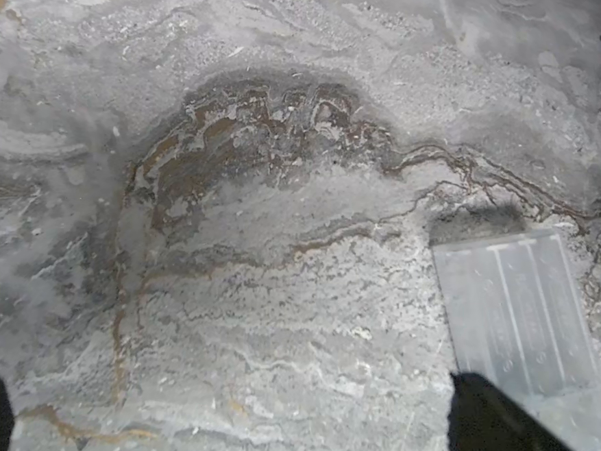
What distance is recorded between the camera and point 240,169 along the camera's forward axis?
18.6 centimetres

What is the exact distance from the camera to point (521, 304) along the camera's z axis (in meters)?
0.203

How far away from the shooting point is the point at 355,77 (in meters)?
0.209

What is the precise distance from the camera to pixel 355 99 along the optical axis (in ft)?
0.682

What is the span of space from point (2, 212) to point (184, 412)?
0.093 m

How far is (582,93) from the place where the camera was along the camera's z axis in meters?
0.254

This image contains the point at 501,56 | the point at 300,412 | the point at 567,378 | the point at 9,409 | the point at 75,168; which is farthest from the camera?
the point at 501,56

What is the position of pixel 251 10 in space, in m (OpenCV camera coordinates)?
(-0.022, -0.091, 0.195)

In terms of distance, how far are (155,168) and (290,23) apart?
0.290 feet

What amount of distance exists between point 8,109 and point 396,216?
16.3 centimetres

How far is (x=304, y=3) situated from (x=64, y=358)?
0.556 ft

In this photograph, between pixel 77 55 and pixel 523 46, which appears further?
pixel 523 46

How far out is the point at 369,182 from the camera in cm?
20.6

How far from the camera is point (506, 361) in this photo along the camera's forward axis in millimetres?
204

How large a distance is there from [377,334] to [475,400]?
100 millimetres

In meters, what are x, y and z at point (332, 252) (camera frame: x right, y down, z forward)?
(0.011, 0.009, 0.196)

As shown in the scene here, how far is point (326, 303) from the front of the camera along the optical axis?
0.193 m

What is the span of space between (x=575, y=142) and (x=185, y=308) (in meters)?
0.205

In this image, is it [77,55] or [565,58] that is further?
[565,58]

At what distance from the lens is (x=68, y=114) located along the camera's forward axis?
0.163 metres

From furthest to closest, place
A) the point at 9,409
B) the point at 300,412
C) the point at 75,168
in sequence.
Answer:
the point at 300,412, the point at 75,168, the point at 9,409

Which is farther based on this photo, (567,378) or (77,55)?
(567,378)

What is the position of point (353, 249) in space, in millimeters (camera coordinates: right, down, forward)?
(20, 8, 200)
